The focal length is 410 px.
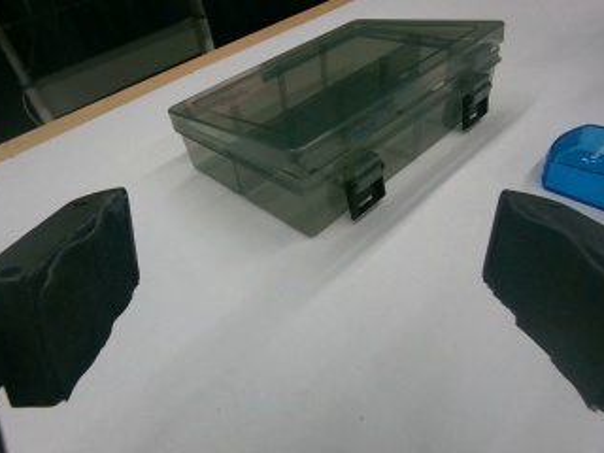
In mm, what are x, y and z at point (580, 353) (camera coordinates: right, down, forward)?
(48, 22, 73)

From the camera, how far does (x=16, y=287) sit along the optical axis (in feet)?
0.19

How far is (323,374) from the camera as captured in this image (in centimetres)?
16.7

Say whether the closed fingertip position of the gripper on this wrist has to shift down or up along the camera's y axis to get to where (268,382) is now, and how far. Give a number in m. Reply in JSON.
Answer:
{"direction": "down", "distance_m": 0.057}

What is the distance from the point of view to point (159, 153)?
12.82 inches

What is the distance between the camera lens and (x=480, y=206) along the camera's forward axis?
0.761 feet

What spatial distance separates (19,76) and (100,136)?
1382 mm

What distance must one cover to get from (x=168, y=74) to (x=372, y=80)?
0.33 meters

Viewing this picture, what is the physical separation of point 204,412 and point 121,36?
6.994 ft

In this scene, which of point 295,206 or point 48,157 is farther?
point 48,157

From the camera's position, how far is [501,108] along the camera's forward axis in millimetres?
309

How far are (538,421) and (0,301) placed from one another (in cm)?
16.3

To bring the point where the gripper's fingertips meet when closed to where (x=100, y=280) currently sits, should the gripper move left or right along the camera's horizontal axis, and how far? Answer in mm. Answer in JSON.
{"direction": "left", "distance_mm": 44}

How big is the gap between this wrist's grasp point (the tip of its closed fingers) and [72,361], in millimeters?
65

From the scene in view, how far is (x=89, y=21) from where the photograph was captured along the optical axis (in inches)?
68.33

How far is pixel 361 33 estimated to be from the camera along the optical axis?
1.171 ft

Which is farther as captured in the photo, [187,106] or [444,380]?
[187,106]

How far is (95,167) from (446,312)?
0.932 ft

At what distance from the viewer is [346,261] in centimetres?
21.3

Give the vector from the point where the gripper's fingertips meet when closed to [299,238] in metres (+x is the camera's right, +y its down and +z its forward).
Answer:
(-0.007, 0.000, 0.117)

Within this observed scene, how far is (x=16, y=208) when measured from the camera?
0.29 metres

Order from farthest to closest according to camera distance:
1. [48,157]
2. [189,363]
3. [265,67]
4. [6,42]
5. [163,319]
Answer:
[6,42], [48,157], [265,67], [163,319], [189,363]

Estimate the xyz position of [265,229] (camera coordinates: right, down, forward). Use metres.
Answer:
(-0.022, 0.002, 0.240)

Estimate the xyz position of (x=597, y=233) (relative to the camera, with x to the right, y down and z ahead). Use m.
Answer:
(0.054, 0.001, 0.076)

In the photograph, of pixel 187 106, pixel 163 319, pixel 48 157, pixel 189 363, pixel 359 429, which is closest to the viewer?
pixel 359 429

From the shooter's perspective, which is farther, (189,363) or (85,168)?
(85,168)

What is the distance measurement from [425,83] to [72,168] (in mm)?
277
